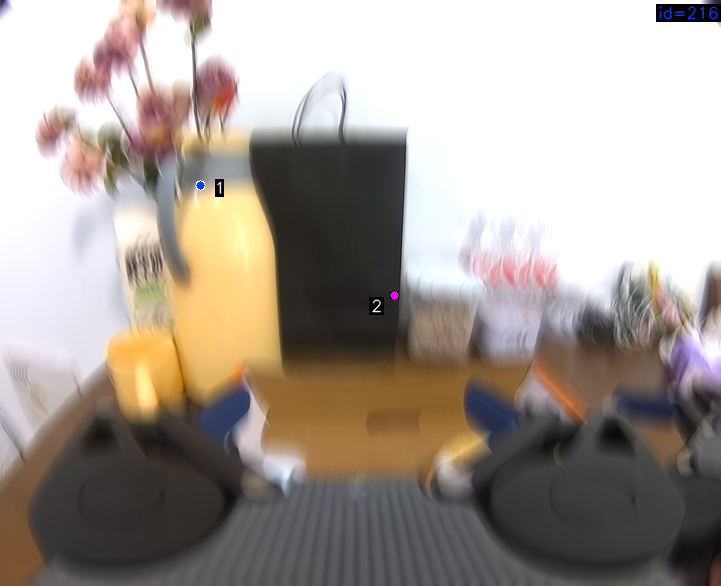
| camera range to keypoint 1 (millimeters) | 318 |
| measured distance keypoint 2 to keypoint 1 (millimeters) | 305 |
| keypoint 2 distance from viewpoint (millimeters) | 493 |
